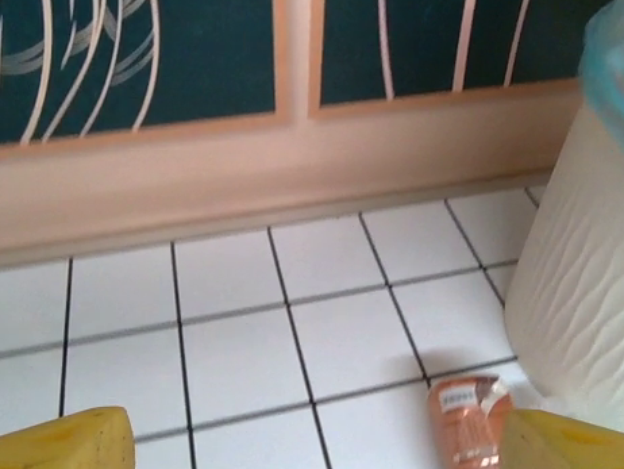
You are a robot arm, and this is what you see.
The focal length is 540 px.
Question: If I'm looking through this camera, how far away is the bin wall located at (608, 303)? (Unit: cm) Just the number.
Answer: 33.9

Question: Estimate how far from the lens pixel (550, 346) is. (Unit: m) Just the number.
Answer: 0.413

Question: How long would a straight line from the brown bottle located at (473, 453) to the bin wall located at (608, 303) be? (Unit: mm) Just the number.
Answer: 133

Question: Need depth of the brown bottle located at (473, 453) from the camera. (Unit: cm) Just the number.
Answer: 36.0

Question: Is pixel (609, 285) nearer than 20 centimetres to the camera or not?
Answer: No

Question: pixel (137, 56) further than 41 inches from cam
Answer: No

